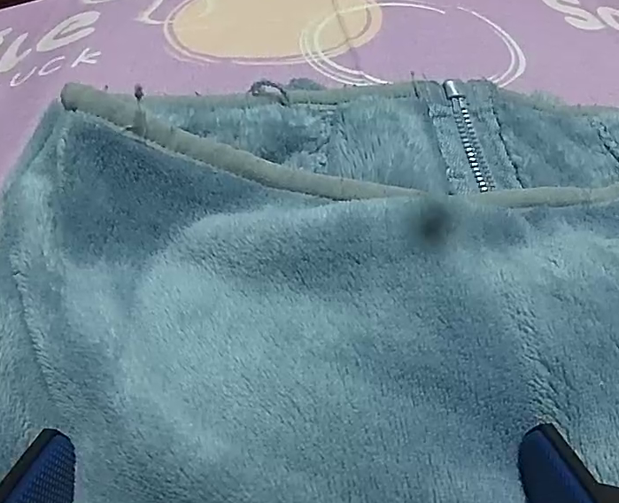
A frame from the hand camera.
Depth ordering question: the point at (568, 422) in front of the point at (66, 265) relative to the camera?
Yep.
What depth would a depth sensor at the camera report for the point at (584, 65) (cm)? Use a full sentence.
The depth at the point at (584, 65) is 32.4cm.
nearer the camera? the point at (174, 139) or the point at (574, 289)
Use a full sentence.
Checking the point at (174, 139) against the point at (574, 289), the one with less depth is the point at (574, 289).
